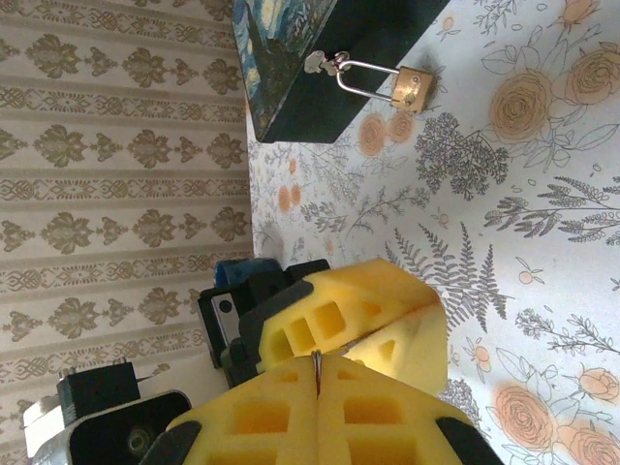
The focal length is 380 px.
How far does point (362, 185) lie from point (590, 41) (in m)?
0.211

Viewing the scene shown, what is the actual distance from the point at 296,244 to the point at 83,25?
51.5 cm

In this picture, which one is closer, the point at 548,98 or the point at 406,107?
the point at 548,98

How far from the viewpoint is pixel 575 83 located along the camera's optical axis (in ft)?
0.654

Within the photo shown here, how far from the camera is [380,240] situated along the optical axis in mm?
357

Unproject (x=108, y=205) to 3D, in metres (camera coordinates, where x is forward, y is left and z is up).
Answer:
(0.643, 0.349, 0.045)

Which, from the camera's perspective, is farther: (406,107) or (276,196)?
(276,196)

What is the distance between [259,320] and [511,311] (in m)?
0.182

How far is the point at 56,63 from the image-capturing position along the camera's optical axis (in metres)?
0.602

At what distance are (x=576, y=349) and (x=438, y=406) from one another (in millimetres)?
192

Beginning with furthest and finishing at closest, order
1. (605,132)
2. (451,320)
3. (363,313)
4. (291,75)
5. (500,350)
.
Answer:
(291,75) > (451,320) > (500,350) > (605,132) > (363,313)

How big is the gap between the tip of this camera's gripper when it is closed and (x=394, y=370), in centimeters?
2.6

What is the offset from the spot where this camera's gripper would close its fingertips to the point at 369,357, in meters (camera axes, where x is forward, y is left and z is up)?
(0.017, -0.015, -0.001)

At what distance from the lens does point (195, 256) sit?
27.99 inches

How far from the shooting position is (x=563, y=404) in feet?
0.710

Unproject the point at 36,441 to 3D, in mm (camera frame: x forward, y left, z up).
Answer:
(124, 91, -69)

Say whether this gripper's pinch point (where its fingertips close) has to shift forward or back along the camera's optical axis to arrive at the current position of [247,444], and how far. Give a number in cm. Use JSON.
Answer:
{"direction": "back", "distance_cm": 3.4}

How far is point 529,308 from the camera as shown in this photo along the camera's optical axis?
0.231 meters

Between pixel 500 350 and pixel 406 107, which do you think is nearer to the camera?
pixel 500 350

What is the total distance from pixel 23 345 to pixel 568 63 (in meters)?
0.759

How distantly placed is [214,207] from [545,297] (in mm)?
607

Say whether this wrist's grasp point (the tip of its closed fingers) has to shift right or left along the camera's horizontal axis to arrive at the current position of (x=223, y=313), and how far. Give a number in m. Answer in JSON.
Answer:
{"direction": "left", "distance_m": 0.042}

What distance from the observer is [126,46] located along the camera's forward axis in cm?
64.9

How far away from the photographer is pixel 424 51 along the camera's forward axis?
29.1 centimetres

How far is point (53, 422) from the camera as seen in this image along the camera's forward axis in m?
0.121

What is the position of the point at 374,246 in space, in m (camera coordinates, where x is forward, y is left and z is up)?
(0.365, -0.059, -0.014)

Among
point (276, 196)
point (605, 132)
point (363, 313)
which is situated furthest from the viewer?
point (276, 196)
